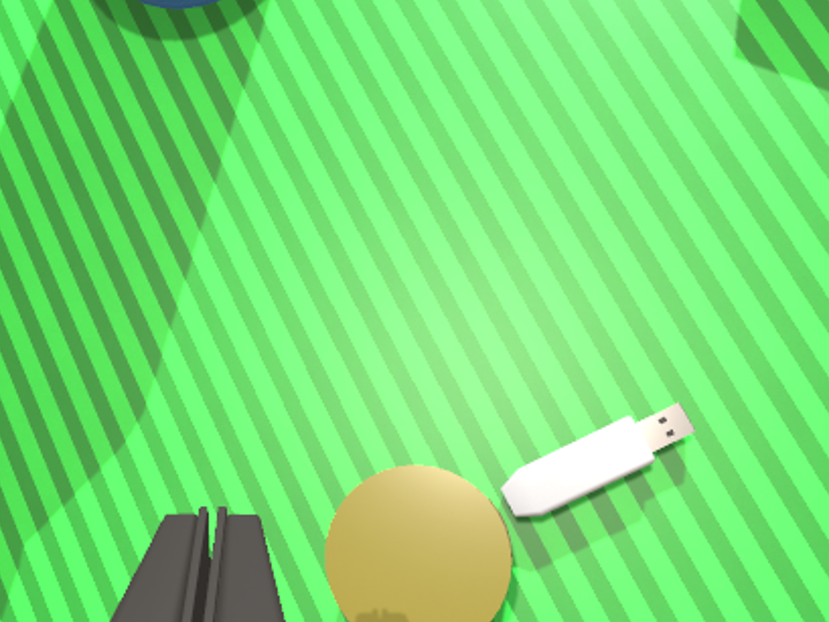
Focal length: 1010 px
aim check on the cylinder, tolerance 2 inches
Options: No | Yes
No
aim check on the plug, tolerance 2 inches
Options: No | Yes
No
aim check on point <157, 88>, tolerance 0.73 inches
Options: No | Yes
No
